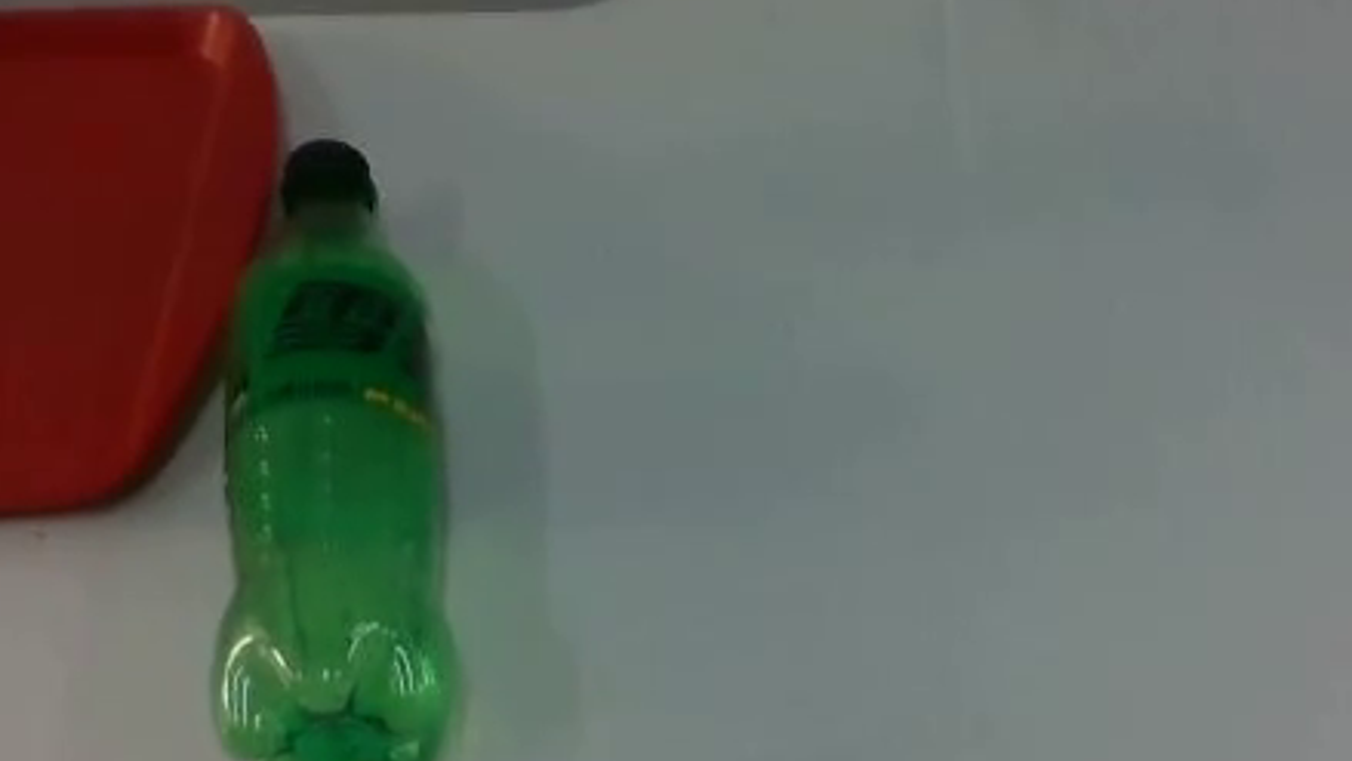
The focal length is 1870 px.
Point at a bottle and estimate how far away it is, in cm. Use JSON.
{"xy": [337, 657], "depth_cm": 47.4}
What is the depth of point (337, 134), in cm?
69.9
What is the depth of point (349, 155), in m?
0.62
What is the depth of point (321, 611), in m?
0.48
